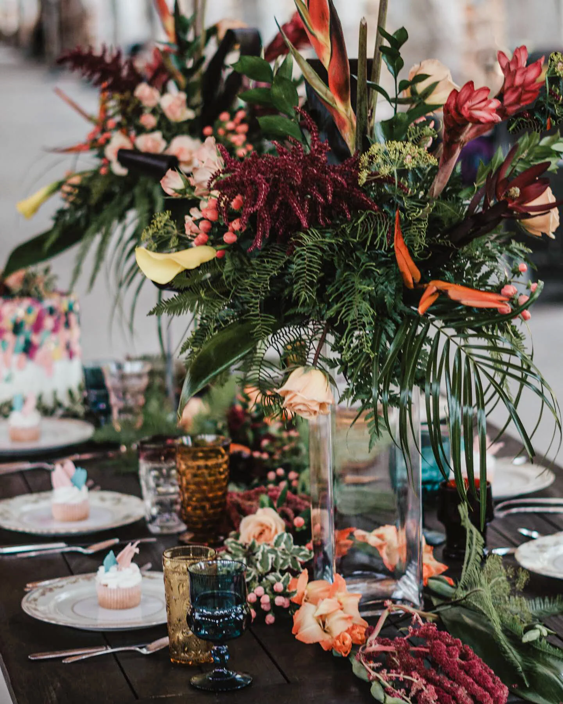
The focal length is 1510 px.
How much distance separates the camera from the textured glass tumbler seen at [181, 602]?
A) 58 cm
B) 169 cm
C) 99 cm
B
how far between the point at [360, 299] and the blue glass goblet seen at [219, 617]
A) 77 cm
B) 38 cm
B
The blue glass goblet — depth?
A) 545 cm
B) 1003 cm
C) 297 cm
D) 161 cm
D
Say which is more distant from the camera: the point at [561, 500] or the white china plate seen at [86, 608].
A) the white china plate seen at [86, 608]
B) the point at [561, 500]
B
